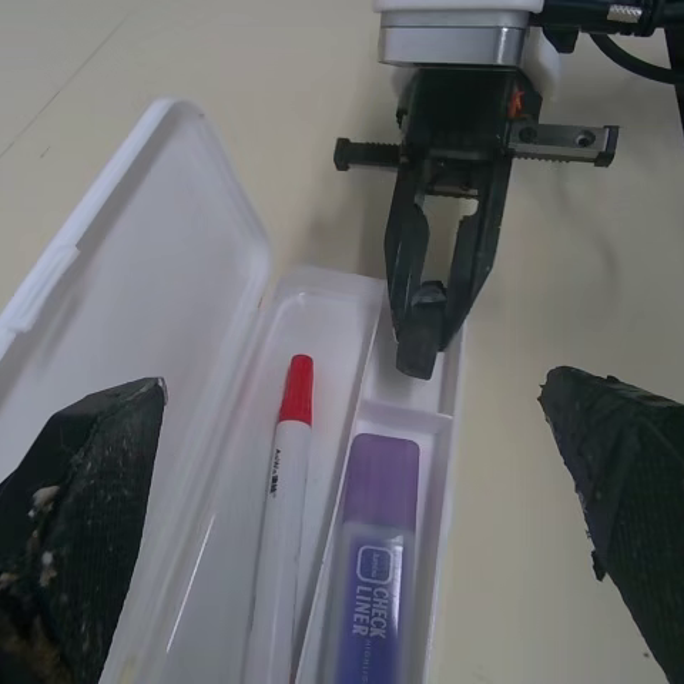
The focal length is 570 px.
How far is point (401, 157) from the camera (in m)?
0.216
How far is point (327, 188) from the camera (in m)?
0.303
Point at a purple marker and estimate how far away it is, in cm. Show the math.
Pixel: (369, 613)
Edges: (335, 557), (412, 562)
Apparent span = √((412 - 335)² + (562 - 557)²) = 77 px
True span ≈ 2.6 cm
Distance from the camera = focal length × true span / apparent span = 570 × 2.6 / 77 = 19.2 cm
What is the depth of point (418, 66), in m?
0.191
